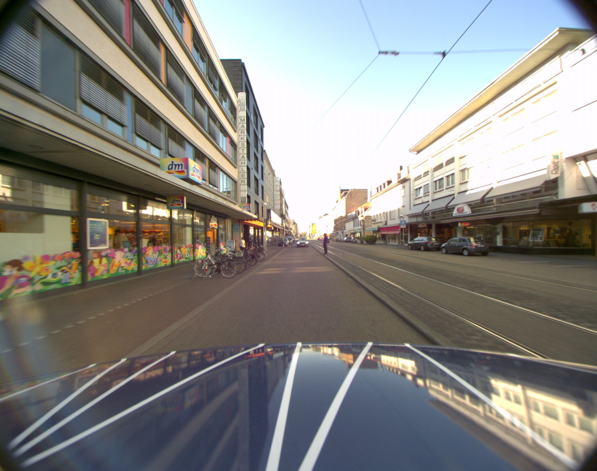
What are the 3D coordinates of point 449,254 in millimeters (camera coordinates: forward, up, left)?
(18439, -1467, -13132)

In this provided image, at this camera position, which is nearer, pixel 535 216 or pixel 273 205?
pixel 535 216

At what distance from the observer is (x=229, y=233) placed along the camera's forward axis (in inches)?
729

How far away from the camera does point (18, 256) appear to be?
4.82 m

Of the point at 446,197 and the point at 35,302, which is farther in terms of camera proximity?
the point at 446,197

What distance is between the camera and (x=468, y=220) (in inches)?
752

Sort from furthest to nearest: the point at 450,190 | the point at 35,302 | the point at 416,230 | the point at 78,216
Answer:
the point at 416,230
the point at 450,190
the point at 78,216
the point at 35,302

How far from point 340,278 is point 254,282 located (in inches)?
133

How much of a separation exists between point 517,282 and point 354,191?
7601 cm

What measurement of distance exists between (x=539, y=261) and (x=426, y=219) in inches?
645

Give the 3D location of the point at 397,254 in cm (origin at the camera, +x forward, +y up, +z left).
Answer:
(1917, -150, -895)

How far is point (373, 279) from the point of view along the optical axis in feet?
24.9

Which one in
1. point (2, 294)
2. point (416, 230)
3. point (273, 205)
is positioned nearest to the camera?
point (2, 294)

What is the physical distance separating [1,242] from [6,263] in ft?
1.55

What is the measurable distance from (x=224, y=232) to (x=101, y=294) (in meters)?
11.9

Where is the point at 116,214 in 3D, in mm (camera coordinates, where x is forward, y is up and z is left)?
(11041, 1241, 9630)

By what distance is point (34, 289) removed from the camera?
199 inches

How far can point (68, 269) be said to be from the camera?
226 inches

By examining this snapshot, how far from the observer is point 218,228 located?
16.1 meters

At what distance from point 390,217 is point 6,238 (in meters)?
42.1

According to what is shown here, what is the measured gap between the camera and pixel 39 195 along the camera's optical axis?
207 inches

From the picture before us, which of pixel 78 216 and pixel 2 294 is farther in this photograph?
pixel 78 216

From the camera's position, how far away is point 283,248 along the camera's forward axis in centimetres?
3168
